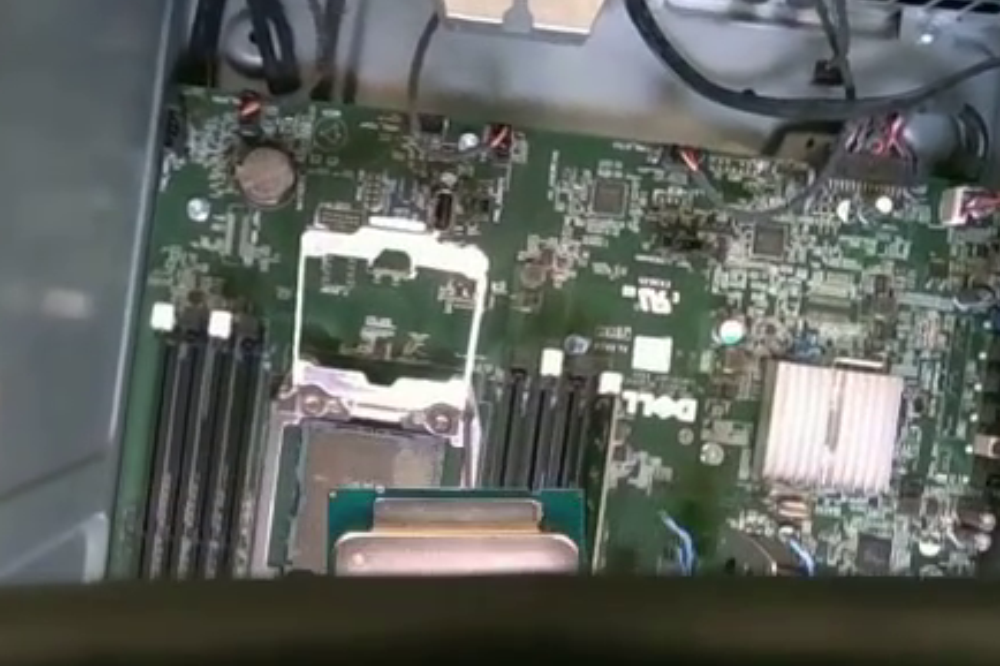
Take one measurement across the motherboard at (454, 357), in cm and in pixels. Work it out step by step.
True span ≈ 29.9 cm
Endpoints: (144, 329), (986, 407)
Span in pixels = √((986 − 144)² + (407 − 329)²) = 846 px
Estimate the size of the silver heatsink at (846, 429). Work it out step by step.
True span ≈ 4.6 cm
Endpoints: (761, 420), (894, 435)
Span in pixels = √((894 − 761)² + (435 − 420)²) = 134 px
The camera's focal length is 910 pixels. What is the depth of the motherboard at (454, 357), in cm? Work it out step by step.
Depth = focal length × true span / span in pixels = 910 × 29.9 / 846 = 32.2 cm
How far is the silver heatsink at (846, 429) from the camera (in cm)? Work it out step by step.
Depth = focal length × true span / span in pixels = 910 × 4.6 / 134 = 31.2 cm
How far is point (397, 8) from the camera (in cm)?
34.2
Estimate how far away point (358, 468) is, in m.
0.325
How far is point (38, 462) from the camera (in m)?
0.264
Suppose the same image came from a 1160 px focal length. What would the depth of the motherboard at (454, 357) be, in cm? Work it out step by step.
Depth = focal length × true span / span in pixels = 1160 × 29.9 / 846 = 41.0 cm
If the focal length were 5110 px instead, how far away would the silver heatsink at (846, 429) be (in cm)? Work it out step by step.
Depth = focal length × true span / span in pixels = 5110 × 4.6 / 134 = 175.4 cm
